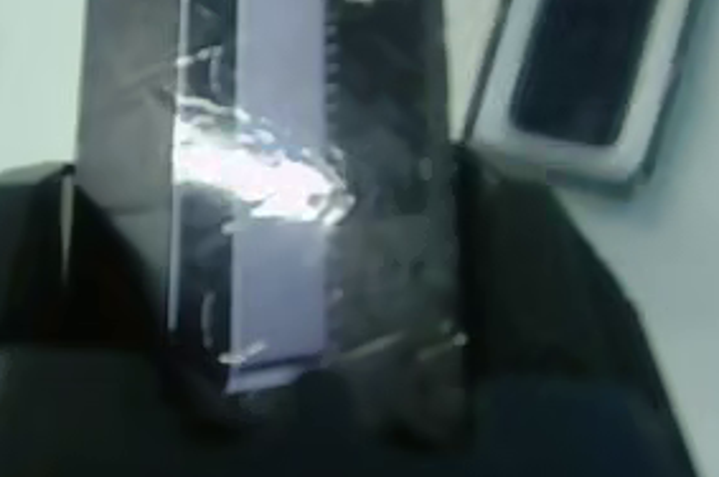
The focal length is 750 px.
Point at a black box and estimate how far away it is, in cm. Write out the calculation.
Position in the image: (265, 97)
Edge pixels: (82, 91), (442, 70)
Span in the image = √((442 − 82)² + (91 − 70)²) = 361 px
Actual span ≈ 4.9 cm
Depth = focal length × actual span ÷ span in the image = 750 × 4.9 ÷ 361 = 10.2 cm
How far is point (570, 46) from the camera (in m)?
0.209
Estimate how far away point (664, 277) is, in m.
0.210
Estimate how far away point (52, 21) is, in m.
0.299
